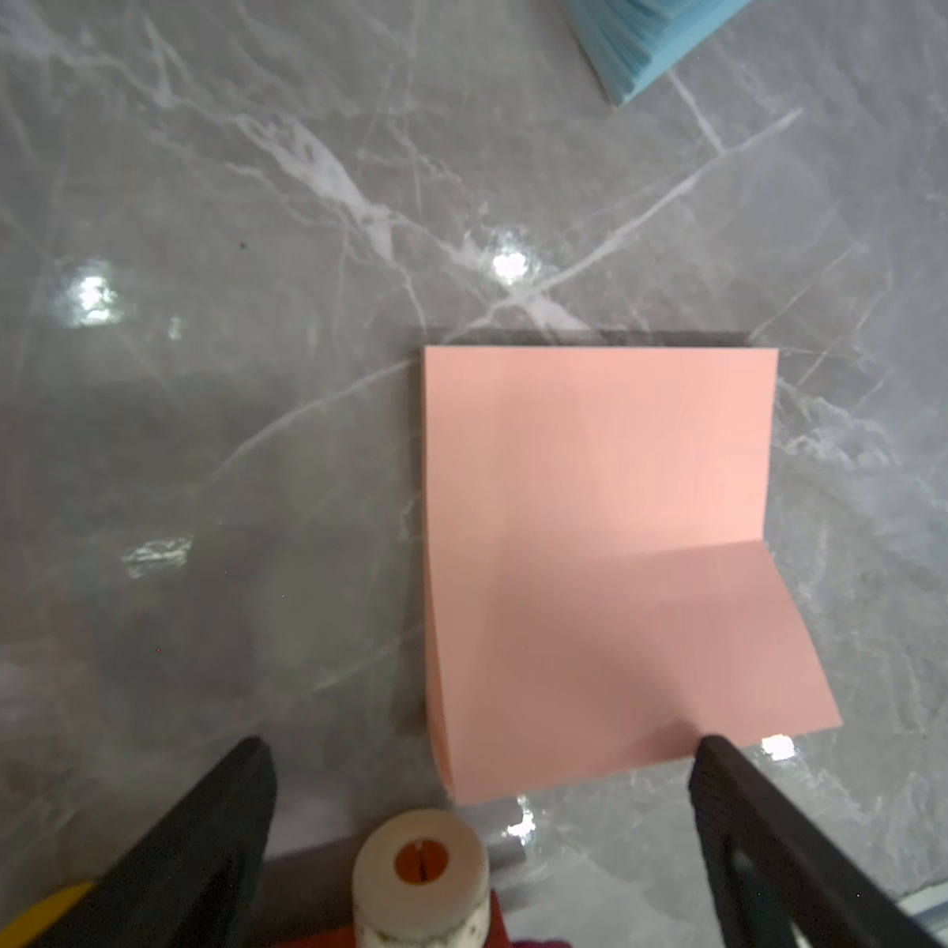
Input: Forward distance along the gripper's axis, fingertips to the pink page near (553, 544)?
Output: 27 mm from the fingertips.
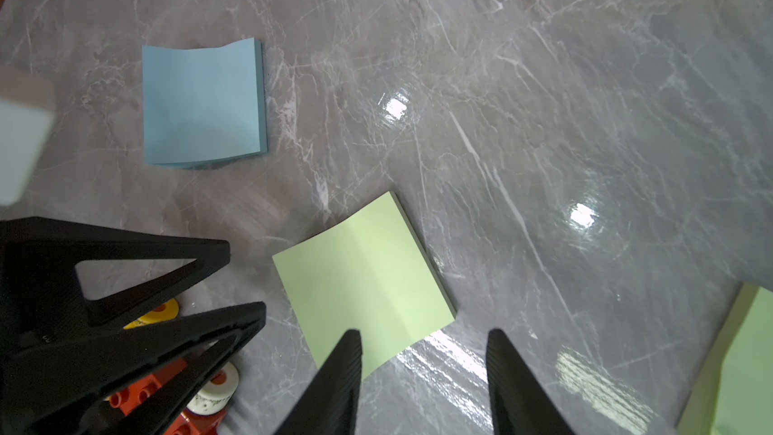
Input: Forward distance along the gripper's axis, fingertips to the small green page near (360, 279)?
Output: 72 mm from the fingertips.
